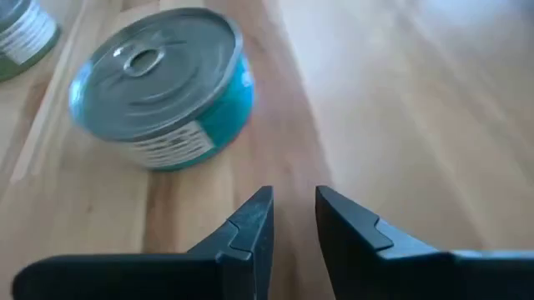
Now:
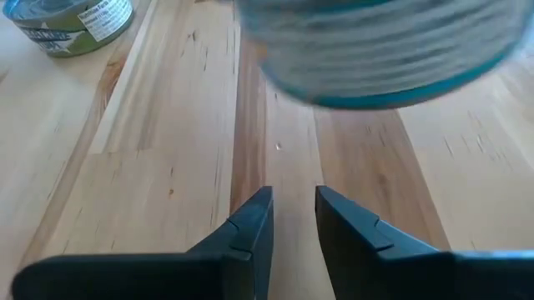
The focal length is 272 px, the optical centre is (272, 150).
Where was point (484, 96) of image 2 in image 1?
[389, 73]
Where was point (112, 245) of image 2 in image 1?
hidden
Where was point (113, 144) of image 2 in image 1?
[34, 169]
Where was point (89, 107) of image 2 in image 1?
[12, 134]
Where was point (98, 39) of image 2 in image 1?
[19, 62]
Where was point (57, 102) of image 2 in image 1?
out of view
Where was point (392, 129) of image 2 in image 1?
[301, 118]
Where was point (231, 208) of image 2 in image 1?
[146, 219]
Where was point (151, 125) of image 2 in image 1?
[73, 145]
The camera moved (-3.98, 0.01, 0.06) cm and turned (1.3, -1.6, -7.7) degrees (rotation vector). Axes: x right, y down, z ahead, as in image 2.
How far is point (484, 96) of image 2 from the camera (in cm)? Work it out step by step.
Match in image 1: (389, 73)
Lens distortion: small
Corrected for the turn = (389, 73) rotated by (-1.3, 1.6, 7.7) degrees = (406, 96)
Parallax in x = 406 − 484 = -78 px
Pixels from centre = 406 − 272 = 134 px
Depth = (focal length × move right − pixels from centre × move ahead) ÷ parallax = (272 × (-3.98) − 134 × 0.06) ÷ (-78) = (-1082.56 − 8.04) ÷ (-78) = -1090.6 ÷ (-78) = 14.0 cm
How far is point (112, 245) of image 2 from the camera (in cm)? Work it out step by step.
Match in image 1: hidden, so can't triangulate
Depth ≈ 12.3 cm
